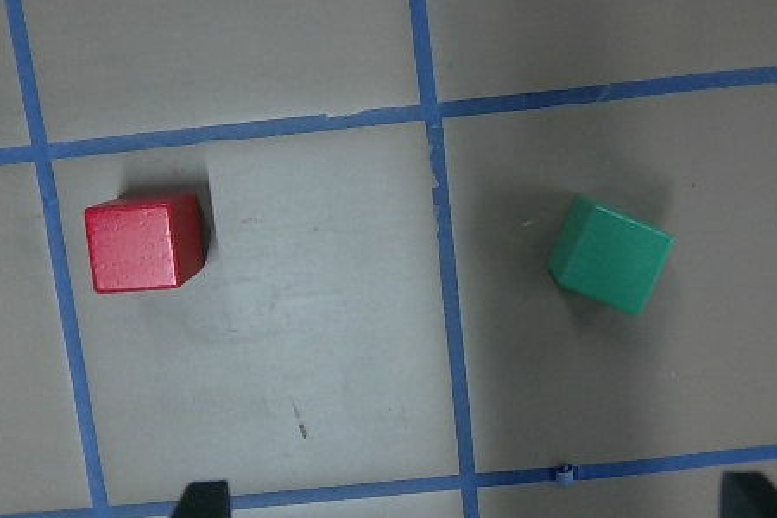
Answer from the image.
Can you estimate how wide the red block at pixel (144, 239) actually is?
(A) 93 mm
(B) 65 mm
(B) 65 mm
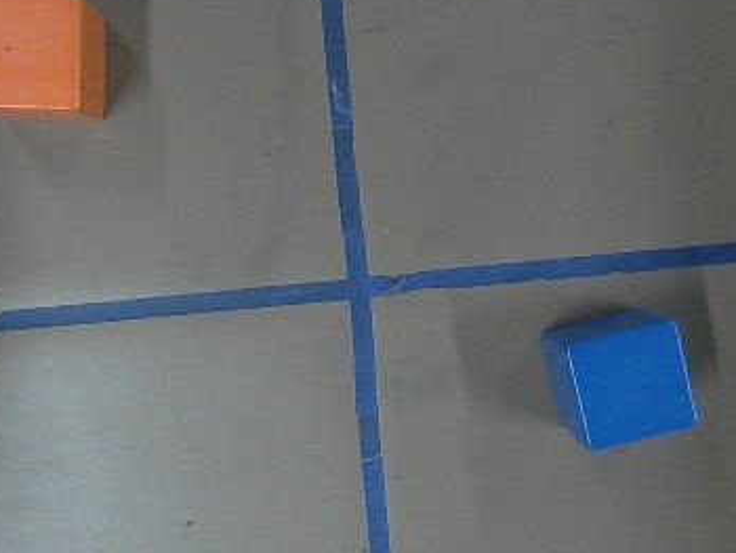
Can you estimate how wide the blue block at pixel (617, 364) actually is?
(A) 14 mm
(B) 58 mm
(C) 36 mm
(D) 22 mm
(B) 58 mm
